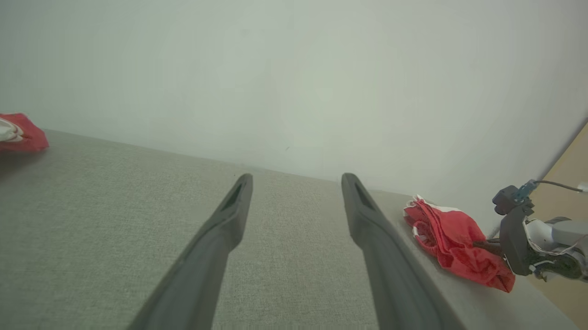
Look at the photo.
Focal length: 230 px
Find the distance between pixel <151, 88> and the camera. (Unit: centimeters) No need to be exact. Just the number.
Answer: 50
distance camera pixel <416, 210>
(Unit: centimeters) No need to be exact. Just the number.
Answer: 46
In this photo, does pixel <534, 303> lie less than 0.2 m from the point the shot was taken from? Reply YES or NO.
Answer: NO
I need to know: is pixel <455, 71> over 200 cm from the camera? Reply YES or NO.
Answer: NO
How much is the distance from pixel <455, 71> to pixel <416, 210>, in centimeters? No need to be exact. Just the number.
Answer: 53
